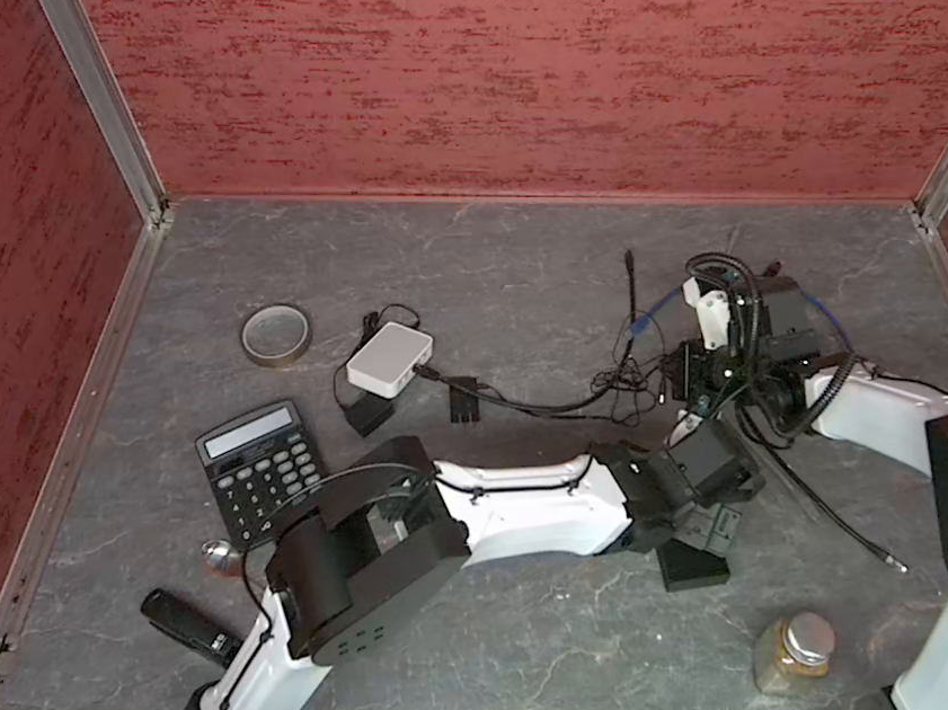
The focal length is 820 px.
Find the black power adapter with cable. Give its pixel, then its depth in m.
(364, 413), 0.986 m
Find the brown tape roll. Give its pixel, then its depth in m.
(272, 335), 1.081 m
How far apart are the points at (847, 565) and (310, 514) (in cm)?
63.7
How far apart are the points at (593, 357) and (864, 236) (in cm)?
46.6
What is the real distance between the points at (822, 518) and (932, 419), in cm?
43.3
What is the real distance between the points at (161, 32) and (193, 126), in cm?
15.6
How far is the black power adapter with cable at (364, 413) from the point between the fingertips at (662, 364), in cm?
36.5
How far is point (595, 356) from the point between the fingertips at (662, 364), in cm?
11.2
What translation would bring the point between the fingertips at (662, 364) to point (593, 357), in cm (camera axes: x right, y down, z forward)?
-7.4, 0.0, 8.9
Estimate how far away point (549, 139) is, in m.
1.182
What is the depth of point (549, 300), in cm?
112.9
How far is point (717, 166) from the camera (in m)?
1.215
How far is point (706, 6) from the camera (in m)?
1.014
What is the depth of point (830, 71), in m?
1.101
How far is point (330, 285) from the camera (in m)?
1.136
